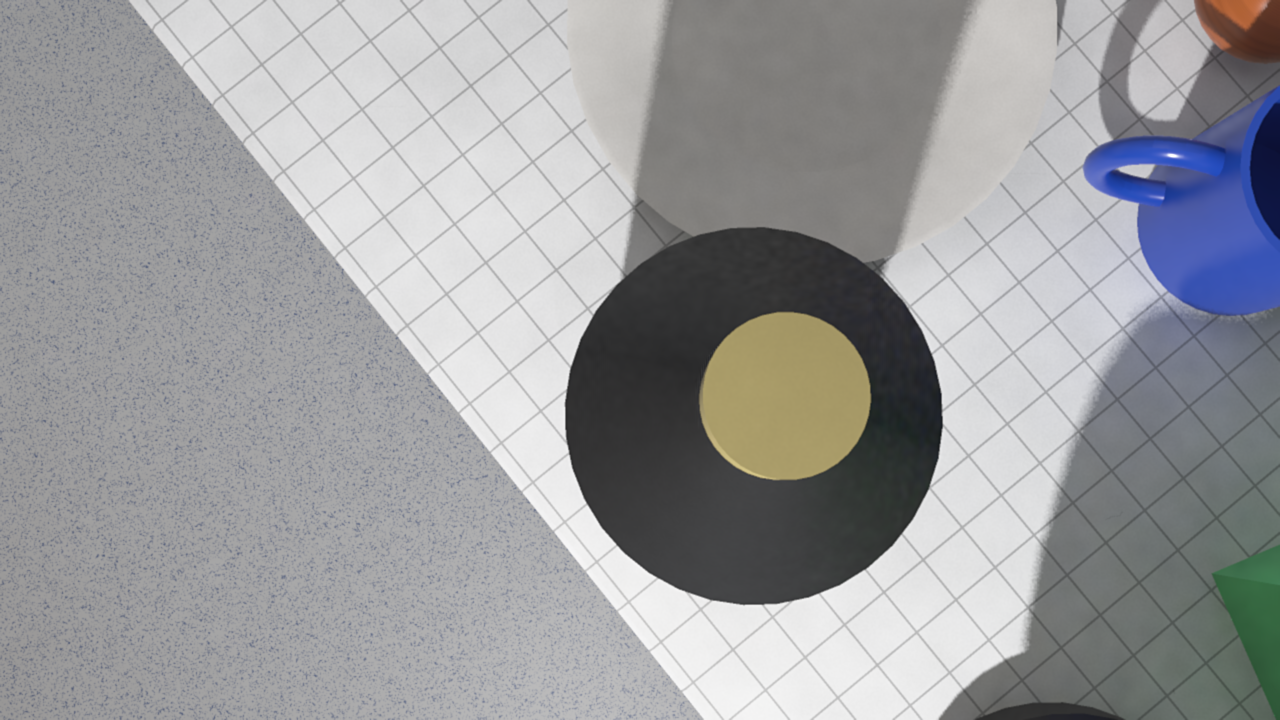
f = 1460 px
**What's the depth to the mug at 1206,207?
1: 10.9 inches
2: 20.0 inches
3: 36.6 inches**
2

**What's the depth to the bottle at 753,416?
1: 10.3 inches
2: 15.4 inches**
1

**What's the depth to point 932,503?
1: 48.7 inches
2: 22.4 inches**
2

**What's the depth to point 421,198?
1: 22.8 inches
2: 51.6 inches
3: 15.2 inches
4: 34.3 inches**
1

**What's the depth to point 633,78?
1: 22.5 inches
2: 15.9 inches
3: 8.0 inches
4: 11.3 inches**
1

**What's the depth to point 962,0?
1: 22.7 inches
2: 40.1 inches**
1

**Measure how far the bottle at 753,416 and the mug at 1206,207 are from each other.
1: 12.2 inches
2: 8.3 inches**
1

